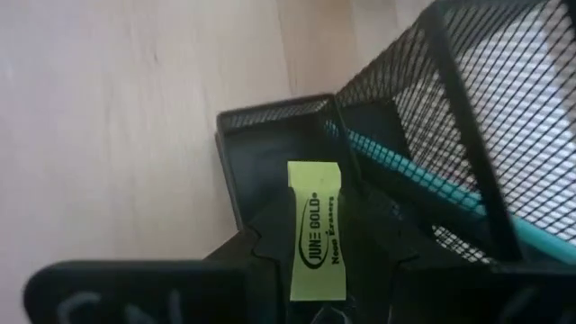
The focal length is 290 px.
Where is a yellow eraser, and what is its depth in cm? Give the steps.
Location: (316, 229)
Edge pixels: (315, 161), (318, 301)
Apparent size = √((318 − 315)² + (301 − 161)²) = 140 px
True size ≈ 4.7 cm
Distance = focal length × true size ÷ apparent size = 290 × 4.7 ÷ 140 = 9.7 cm
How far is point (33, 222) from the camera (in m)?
0.124
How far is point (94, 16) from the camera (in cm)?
14.3
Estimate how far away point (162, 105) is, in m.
0.145
